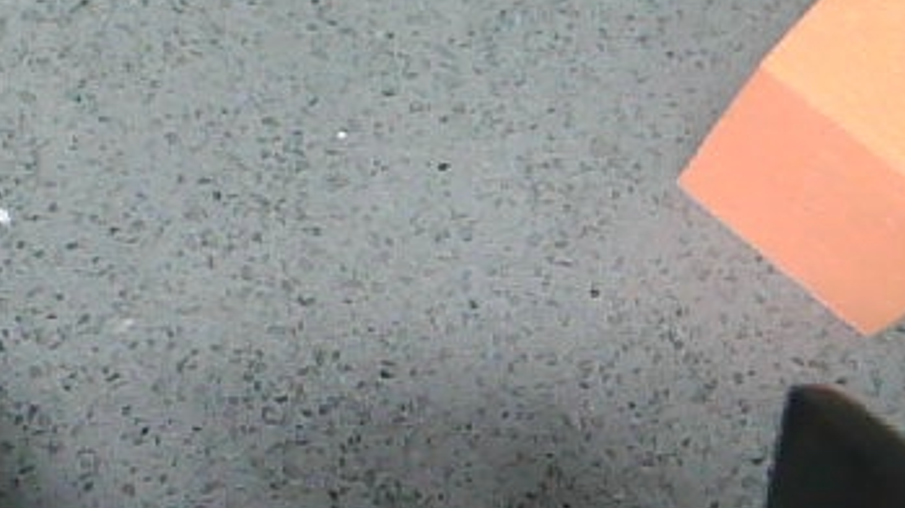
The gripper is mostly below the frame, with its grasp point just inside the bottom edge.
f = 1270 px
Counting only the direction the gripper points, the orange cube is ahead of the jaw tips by 0.156 m.
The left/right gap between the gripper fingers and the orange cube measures 0.105 m right.
